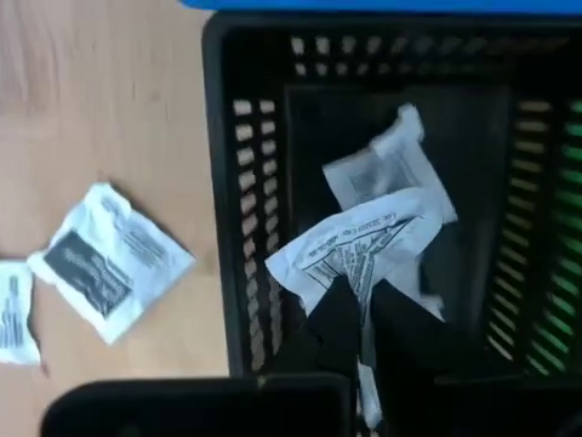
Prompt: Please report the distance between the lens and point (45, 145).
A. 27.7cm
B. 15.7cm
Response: B

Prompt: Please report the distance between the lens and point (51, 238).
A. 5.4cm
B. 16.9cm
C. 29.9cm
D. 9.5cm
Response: B

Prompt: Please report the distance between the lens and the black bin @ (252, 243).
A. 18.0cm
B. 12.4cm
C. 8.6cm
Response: B

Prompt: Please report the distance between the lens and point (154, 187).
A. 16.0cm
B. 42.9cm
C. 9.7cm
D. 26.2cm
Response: A

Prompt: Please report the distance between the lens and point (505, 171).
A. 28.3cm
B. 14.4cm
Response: B

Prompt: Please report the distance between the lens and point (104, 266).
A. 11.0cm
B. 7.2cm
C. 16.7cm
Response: C

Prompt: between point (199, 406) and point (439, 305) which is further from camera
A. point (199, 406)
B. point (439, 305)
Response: B

